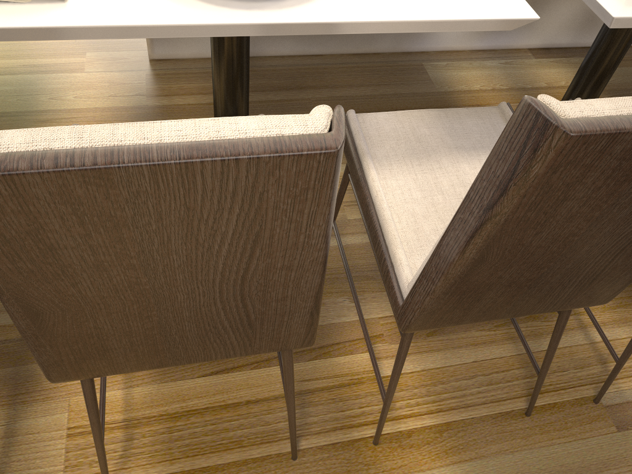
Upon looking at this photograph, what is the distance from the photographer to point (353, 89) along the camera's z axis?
204cm

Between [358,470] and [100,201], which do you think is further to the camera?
[358,470]

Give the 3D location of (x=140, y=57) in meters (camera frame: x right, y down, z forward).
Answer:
(-0.65, -0.58, 2.03)

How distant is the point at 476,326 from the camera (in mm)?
1432

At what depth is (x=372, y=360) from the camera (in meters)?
1.19

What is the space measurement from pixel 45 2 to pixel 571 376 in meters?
1.39

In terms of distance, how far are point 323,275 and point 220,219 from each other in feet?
0.66

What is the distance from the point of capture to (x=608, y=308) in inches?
59.6

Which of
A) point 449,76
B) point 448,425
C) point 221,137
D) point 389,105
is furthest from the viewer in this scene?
point 449,76

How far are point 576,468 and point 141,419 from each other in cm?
97

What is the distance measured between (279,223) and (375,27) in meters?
0.51

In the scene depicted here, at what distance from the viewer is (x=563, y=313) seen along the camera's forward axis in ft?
3.54

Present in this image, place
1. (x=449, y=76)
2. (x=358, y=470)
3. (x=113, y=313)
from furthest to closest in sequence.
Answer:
(x=449, y=76)
(x=358, y=470)
(x=113, y=313)

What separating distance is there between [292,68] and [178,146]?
1696 millimetres

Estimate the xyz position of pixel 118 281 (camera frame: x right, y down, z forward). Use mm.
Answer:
(-217, 74, 602)

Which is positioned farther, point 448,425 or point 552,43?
point 552,43

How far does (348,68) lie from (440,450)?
1.43 meters

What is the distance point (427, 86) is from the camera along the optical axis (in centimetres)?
210

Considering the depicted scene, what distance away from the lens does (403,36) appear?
2185 mm

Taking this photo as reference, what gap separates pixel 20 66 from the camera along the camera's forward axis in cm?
193

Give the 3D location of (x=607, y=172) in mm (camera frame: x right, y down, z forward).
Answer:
(325, -46, 610)

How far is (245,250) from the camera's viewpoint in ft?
1.96

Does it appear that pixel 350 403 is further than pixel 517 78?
No
